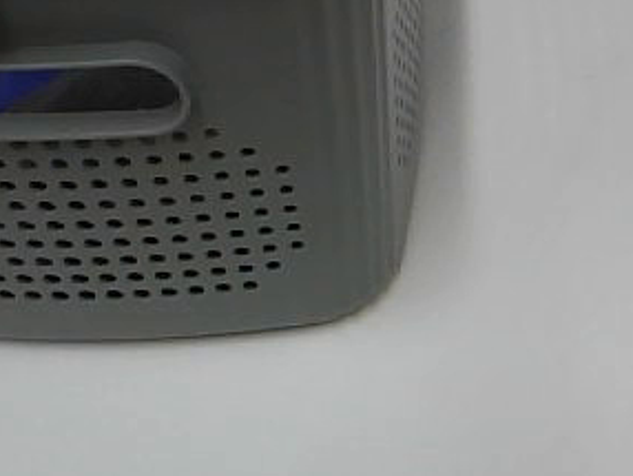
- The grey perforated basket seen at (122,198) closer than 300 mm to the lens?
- no
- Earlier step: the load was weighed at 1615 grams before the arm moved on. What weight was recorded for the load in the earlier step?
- 1615 grams
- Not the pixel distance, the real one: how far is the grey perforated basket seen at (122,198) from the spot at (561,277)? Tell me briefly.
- The grey perforated basket seen at (122,198) and the spot at (561,277) are 186 mm apart.
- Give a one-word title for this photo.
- Basket
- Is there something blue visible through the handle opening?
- Yes, something blue
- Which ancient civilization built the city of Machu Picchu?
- The Inca civilization built Machu Picchu.
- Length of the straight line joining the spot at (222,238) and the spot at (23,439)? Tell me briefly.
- As the crow flies, the spot at (222,238) to the spot at (23,439) is 112 mm.
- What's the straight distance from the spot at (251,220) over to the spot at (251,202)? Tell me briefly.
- The distance separating the spot at (251,220) and the spot at (251,202) is roughly 9 mm.
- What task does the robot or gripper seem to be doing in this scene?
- It seems to be approaching or handling a plastic basket, possibly to move it or reach something in it.
